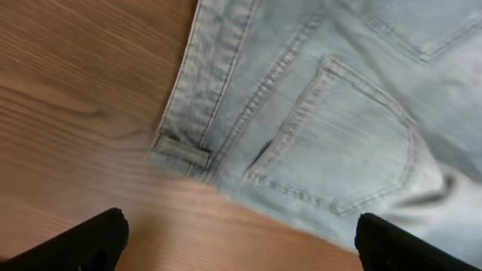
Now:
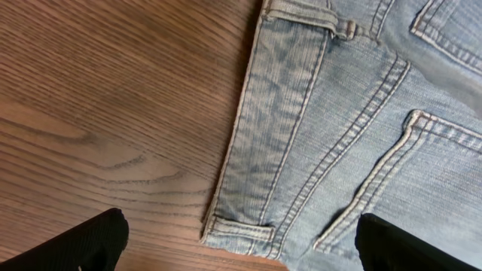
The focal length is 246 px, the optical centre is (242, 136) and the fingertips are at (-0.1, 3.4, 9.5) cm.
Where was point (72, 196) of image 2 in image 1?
[88, 162]
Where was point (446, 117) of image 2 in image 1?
[349, 63]
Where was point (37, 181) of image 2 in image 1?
[59, 149]
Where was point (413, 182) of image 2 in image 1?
[324, 119]
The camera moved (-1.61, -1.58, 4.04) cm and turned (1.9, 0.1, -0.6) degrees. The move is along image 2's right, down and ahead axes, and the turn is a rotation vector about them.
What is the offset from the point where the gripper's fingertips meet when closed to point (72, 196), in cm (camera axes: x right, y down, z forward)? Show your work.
In image 1: (88, 162)
Lens distortion: small
With the camera's turn undone = (88, 162) rotated by (-1.9, -0.1, 0.6) degrees = (86, 169)
Disparity in y = 169 - 196 = -27 px
Pixels from centre = 169 - 136 = 33 px
Depth = (focal length * move down - pixels from centre * move ahead) / disparity = (246 * (-1.58) - 33 * 4.04) / (-27) = (-388.68 - 133.32) / (-27) = -522 / (-27) = 19.3 cm
Right of the camera ≈ -13.5 cm
Down from the camera ≈ 4.8 cm
From the fingertips = (right, down, depth) - fingertips = (-13.5, 4.8, 19.3) - (-0.1, 3.4, 9.5) = (-13.4, 1.4, 9.8) cm
If I closed now, would that point be between the fingertips? no
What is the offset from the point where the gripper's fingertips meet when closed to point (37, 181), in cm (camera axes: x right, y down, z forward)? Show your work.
In image 1: (59, 149)
Lens distortion: small
With the camera's turn undone = (59, 149) rotated by (-1.9, -0.1, 0.6) degrees = (58, 155)
Disparity in y = 155 - 181 = -26 px
Pixels from centre = 155 - 136 = 19 px
Depth = (focal length * move down - pixels from centre * move ahead) / disparity = (246 * (-1.58) - 19 * 4.04) / (-26) = (-388.68 - 76.76) / (-26) = -465.44 / (-26) = 17.9 cm
Right of the camera ≈ -15.2 cm
Down from the camera ≈ 3.3 cm
From the fingertips = (right, down, depth) - fingertips = (-15.2, 3.3, 17.9) - (-0.1, 3.4, 9.5) = (-15.1, -0.1, 8.4) cm
If I closed now, would that point be between the fingertips? no
